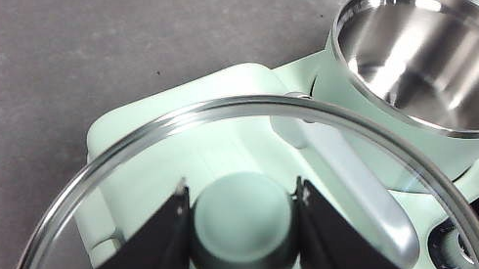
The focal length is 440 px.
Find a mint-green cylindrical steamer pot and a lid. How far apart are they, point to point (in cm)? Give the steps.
Mint-green cylindrical steamer pot: at (424, 60), depth ≈ 41.8 cm
Lid: at (238, 206), depth ≈ 11.4 cm
Difference across the image ≈ 18.1 cm
Depth difference = 41.8 - 11.4 = 30.4 cm
Distance = √(difference across the image² + depth difference²) = √(18.1² + 30.4²) = 35.4 cm
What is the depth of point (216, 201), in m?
0.115
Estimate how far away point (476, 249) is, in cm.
15.2
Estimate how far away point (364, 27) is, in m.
0.385
